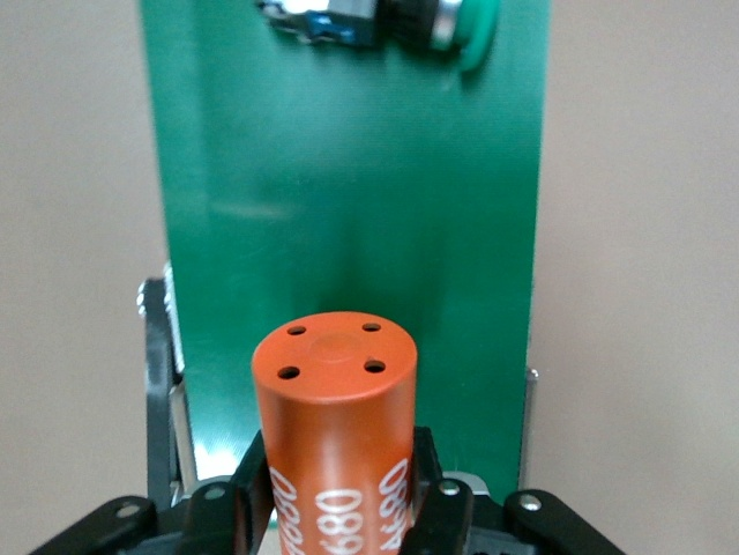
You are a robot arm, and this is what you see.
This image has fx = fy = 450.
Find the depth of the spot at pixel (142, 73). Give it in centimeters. about 22.3 cm
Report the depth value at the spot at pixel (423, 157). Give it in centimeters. about 16.9 cm
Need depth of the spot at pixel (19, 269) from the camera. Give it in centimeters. about 24.1 cm
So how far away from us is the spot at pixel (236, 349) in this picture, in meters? about 0.188 m
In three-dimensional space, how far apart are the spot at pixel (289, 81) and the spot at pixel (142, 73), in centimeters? about 11.1 cm
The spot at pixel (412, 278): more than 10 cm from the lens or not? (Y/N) Y
